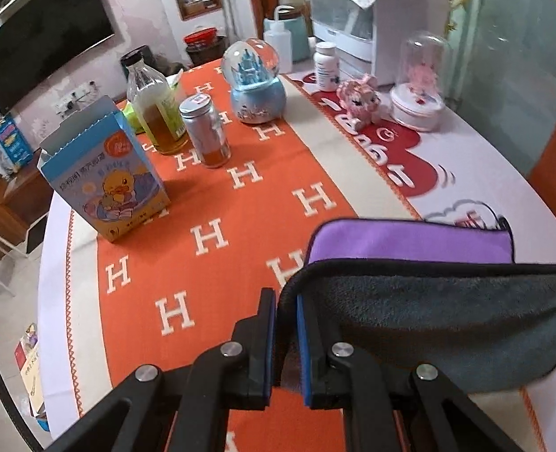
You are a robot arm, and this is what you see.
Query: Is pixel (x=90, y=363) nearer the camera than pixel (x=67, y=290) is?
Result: yep
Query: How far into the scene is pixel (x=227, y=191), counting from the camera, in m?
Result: 0.392m
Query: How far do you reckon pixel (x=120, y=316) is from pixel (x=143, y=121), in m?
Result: 0.313m
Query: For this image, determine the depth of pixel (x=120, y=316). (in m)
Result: 0.304m
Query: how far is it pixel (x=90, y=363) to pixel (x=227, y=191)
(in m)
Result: 0.318m
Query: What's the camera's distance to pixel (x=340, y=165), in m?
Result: 0.392m
